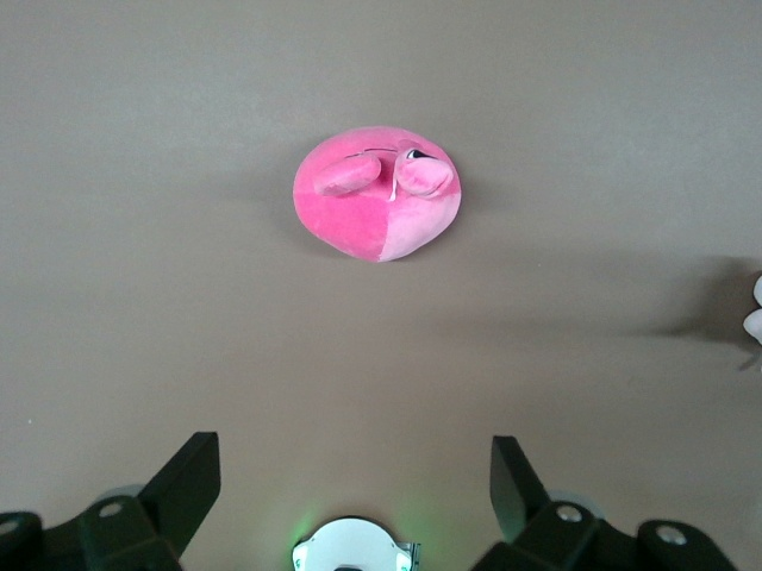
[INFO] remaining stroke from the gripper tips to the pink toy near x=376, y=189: 0.294m
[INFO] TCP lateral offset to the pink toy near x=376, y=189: right: 0.003m
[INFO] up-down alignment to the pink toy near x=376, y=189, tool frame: up: 0.134m
